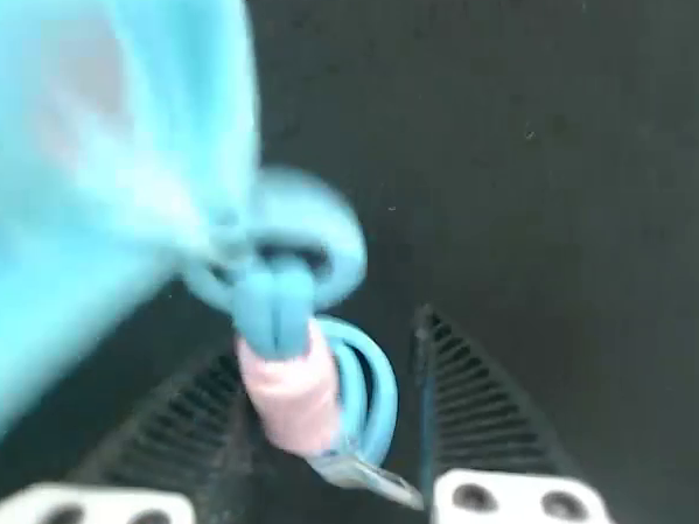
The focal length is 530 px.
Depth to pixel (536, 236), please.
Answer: Somewhere near 21.3 cm.
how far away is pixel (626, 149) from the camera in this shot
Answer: It's 22.4 cm away.
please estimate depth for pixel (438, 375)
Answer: Depth: 11.5 cm.
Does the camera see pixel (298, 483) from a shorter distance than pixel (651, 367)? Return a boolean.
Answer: True
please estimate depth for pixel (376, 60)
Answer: 19.6 cm.
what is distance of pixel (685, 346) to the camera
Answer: 22.7 cm or so.
